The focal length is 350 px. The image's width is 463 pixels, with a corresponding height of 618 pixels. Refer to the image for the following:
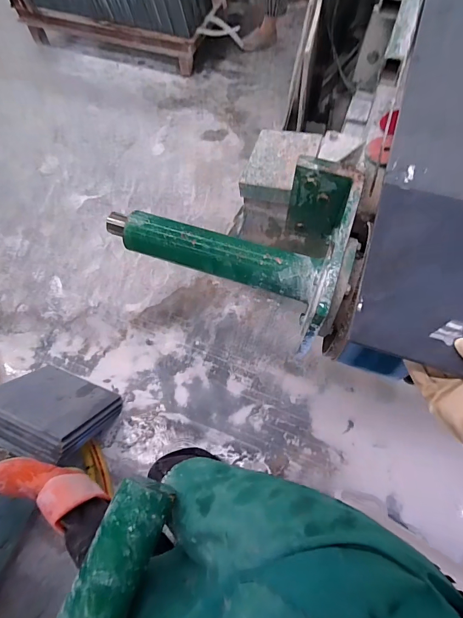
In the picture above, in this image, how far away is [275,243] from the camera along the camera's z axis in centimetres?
131.8

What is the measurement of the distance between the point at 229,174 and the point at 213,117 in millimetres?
370

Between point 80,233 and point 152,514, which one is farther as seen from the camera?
point 80,233

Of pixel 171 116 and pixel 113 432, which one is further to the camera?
pixel 171 116

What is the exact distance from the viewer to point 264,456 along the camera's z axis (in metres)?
1.134

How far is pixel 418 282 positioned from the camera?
53.8 centimetres

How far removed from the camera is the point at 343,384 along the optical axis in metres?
1.234

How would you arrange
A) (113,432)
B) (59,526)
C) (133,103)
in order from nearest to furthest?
(59,526), (113,432), (133,103)

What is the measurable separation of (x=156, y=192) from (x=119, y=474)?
45.76 inches

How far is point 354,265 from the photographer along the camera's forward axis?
0.618m

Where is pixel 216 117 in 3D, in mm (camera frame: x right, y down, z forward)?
(-73, -952, 1764)

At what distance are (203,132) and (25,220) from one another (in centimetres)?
91.9

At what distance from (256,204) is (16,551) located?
124.8 centimetres

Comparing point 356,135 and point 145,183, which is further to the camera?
point 145,183

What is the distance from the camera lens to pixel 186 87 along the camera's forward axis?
74.11 inches

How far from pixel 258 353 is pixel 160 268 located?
52.7cm

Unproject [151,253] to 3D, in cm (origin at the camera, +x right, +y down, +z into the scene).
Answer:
(-17.0, -11.6, 74.0)

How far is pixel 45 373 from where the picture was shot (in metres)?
1.202

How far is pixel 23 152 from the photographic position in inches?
63.56

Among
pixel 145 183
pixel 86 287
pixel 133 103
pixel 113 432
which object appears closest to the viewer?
pixel 113 432

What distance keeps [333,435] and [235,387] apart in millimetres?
363

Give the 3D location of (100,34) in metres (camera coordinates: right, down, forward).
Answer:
(-0.681, -1.424, 1.838)

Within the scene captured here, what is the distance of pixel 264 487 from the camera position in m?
0.495
